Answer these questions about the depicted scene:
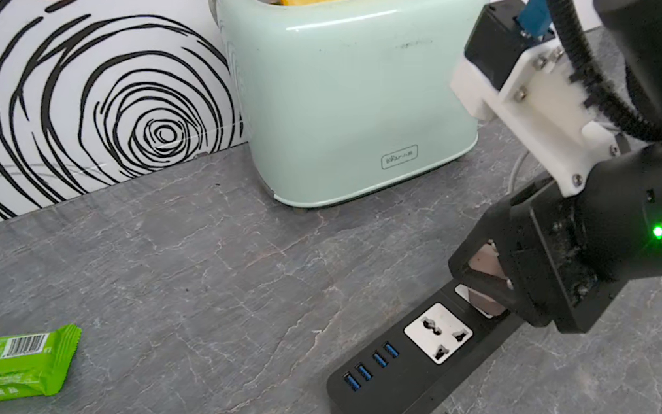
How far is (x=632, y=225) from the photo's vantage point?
0.545ft

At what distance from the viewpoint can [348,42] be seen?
335 mm

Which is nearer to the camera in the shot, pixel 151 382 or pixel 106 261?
pixel 151 382

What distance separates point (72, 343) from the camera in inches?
13.43

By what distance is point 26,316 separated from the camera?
1.236 ft

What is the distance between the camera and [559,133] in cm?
20.1

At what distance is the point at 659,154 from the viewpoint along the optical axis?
16.2 centimetres

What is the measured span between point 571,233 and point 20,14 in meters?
0.46

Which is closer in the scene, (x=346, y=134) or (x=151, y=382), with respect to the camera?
(x=151, y=382)

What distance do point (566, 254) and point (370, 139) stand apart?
0.739 ft

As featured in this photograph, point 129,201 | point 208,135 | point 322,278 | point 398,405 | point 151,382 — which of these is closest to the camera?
point 398,405

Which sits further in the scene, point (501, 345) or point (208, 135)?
point (208, 135)

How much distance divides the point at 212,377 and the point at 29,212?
0.899ft

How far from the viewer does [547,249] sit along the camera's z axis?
0.595 feet

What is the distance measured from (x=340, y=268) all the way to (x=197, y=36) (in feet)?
0.92

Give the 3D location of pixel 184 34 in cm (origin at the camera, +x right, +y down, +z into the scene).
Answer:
(-13.7, -15.6, 49.4)

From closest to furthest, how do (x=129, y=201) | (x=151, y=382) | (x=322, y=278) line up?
(x=151, y=382) < (x=322, y=278) < (x=129, y=201)

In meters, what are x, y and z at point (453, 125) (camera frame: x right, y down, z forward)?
(0.120, -0.073, 0.416)

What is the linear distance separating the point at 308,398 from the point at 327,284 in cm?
9.3

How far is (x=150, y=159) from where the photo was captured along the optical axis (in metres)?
0.54

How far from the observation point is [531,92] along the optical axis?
0.680 ft

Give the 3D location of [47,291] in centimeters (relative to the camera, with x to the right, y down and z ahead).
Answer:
(-21.7, 6.5, 39.3)

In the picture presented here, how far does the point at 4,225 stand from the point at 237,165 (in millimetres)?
205
